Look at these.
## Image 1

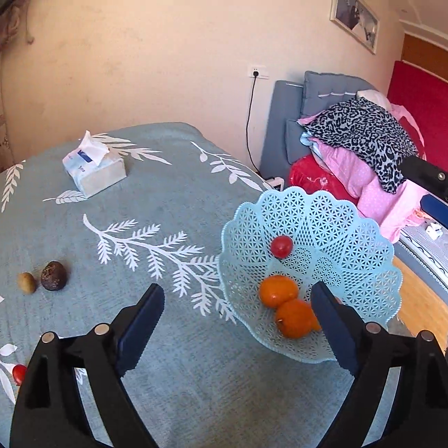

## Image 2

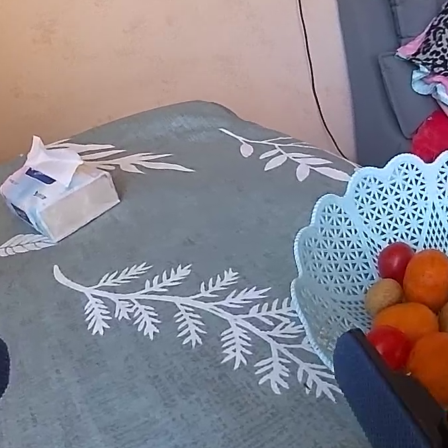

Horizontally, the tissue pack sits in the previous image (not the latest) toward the left.
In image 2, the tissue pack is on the left.
